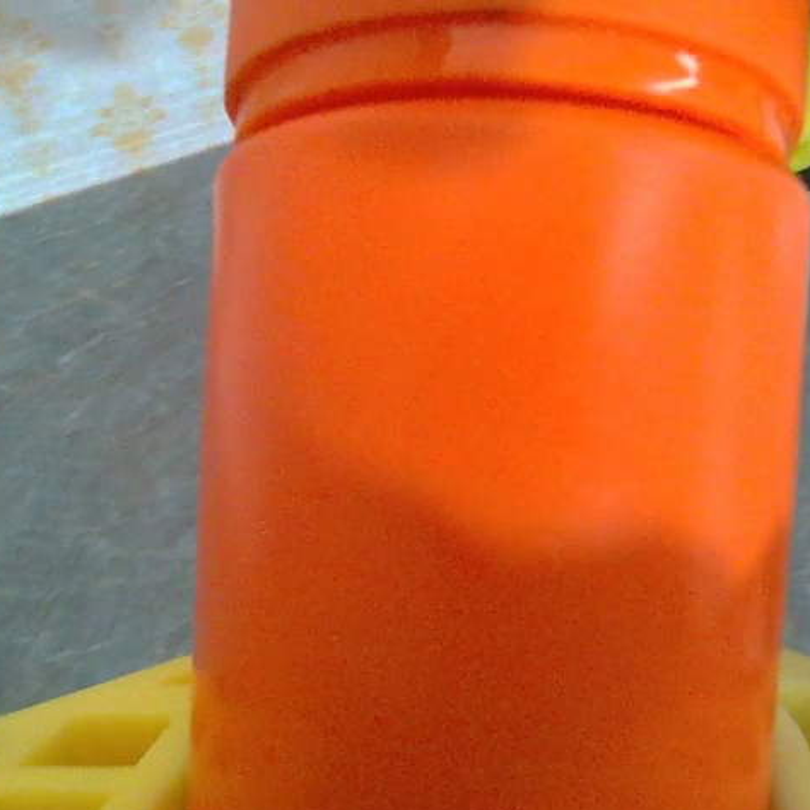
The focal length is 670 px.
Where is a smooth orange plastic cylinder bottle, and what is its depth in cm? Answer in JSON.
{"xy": [510, 289], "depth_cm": 4.9}
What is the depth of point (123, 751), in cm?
6.8
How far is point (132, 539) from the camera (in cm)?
30.2
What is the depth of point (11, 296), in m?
0.401
